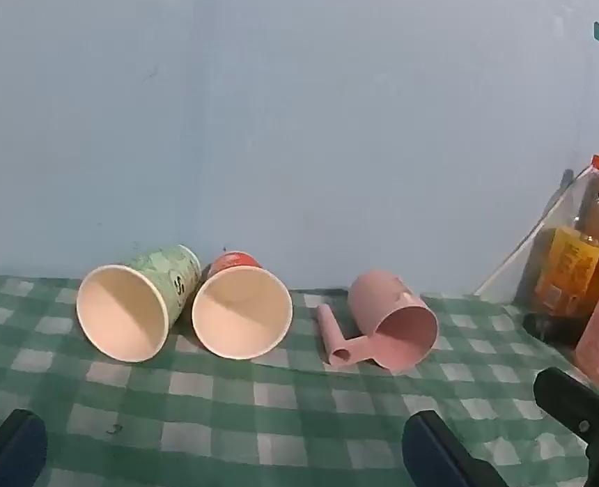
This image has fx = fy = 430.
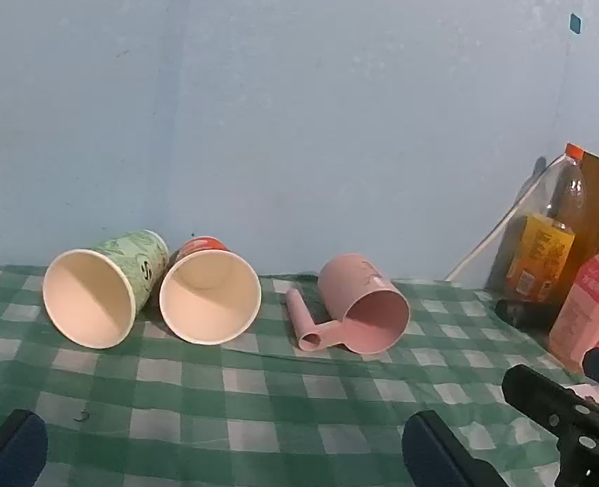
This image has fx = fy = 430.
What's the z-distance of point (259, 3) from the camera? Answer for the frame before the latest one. 39.4 cm.
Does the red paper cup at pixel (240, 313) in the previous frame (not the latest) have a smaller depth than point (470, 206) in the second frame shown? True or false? True.
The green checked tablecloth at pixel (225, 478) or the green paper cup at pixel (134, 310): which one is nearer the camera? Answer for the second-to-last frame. The green checked tablecloth.
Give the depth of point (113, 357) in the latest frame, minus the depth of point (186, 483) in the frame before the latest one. 8.2 cm.
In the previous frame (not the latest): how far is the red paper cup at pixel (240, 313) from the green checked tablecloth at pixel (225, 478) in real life 19.0 cm.
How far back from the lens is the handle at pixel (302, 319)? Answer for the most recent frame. 42.0 cm.
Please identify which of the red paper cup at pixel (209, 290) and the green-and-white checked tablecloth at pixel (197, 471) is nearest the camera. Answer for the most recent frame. The green-and-white checked tablecloth.
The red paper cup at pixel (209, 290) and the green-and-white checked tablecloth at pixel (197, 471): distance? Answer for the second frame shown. 20.1 cm.
